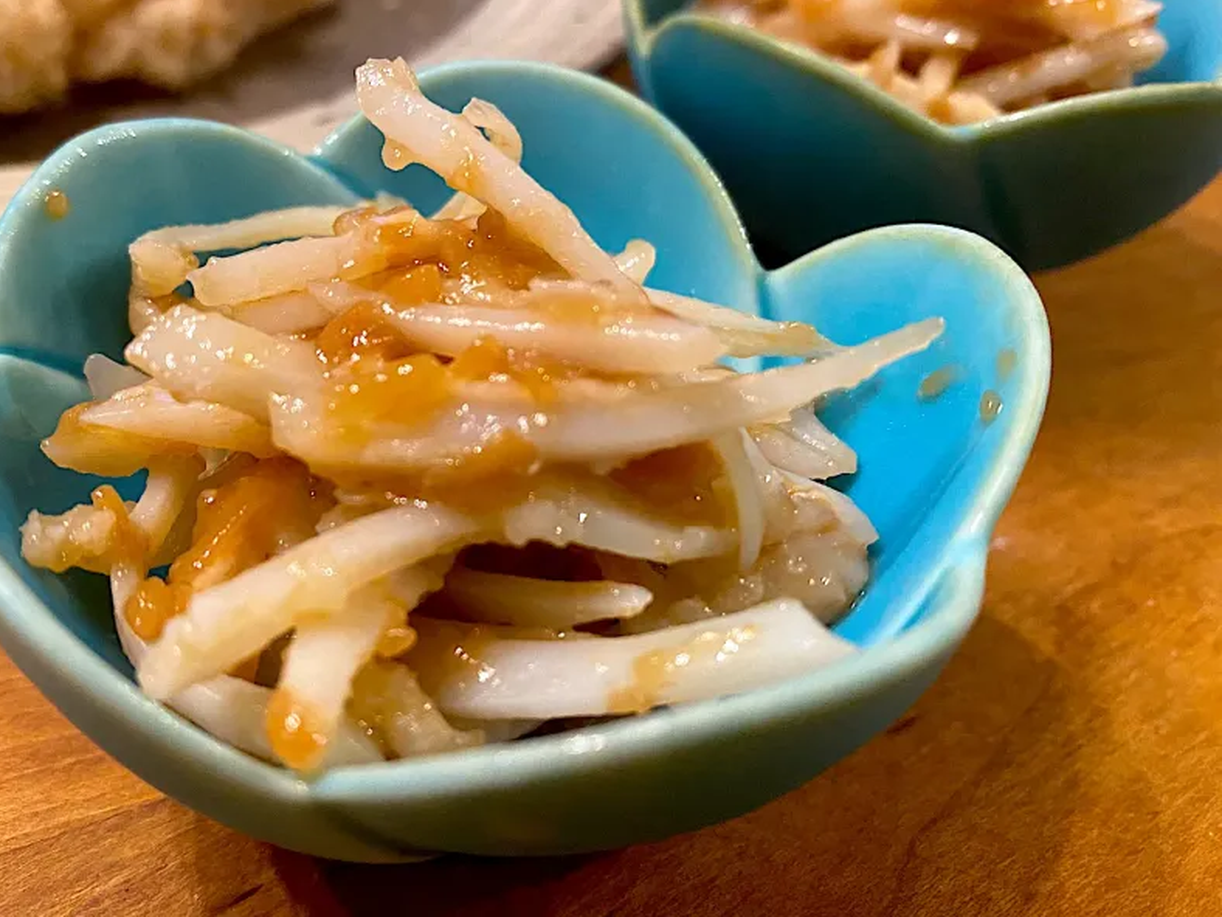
Can you tell me which is farther away, the point at [549, 303] or the point at [1121, 615]?
A: the point at [1121, 615]
B: the point at [549, 303]

A

The shredded daikon salad at [450, 470] from the white shredded vegetable strip at [602, 413], distance?
A: 1.3 centimetres
B: 2.5 centimetres

A

From the viewpoint of this shot, is the shredded daikon salad at [450, 470] under 31 centimetres away?
A: Yes
B: No

A

Tell me how far into the scene the white shredded vegetable strip at [602, 413] sits, measured from the camera.
A: 13.7 centimetres
B: 25.9 centimetres

A

Can you measure the point at [549, 303] to the point at [441, 616]?
A: 2.7 centimetres
B: 7.8 centimetres
C: 4.5 centimetres

A

